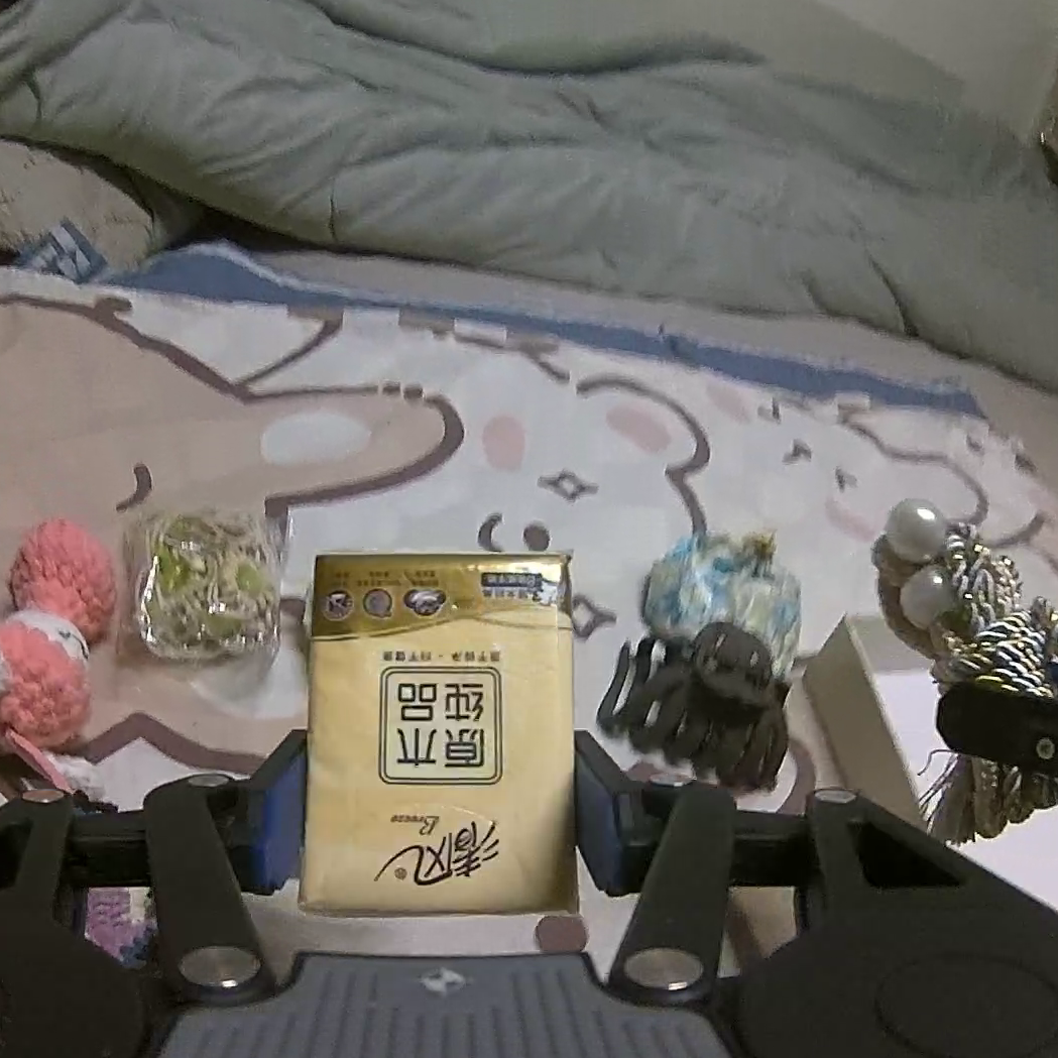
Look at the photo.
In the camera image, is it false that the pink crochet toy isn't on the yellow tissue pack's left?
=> yes
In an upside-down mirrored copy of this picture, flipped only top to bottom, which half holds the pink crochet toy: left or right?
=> left
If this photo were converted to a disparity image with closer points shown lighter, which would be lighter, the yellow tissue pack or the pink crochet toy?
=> the yellow tissue pack
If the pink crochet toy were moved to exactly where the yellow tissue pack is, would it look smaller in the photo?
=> no
